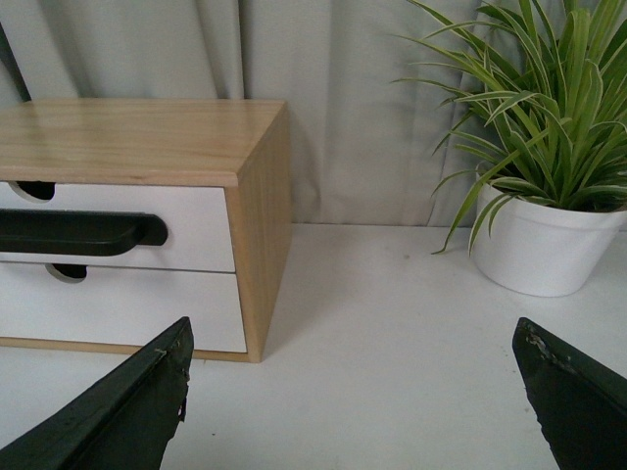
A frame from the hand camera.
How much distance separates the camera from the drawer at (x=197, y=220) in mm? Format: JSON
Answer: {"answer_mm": 307}
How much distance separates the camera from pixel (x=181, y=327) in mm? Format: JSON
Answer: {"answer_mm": 94}
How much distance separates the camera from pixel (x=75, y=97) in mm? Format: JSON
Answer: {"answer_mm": 528}
